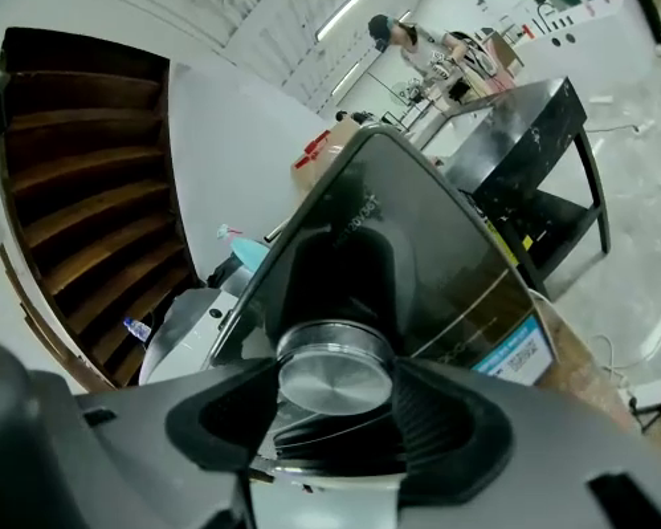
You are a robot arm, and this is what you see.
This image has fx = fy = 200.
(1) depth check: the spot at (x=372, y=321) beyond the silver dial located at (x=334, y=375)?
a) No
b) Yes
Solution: b
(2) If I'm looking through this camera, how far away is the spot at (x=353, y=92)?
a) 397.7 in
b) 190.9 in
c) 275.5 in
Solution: b
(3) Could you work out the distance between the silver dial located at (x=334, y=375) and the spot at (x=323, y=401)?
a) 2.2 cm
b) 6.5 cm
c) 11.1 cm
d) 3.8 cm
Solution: a
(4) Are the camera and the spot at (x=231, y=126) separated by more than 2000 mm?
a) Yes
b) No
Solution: b
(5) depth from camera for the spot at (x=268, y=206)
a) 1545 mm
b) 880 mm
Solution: a
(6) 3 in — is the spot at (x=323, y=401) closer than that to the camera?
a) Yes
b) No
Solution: b
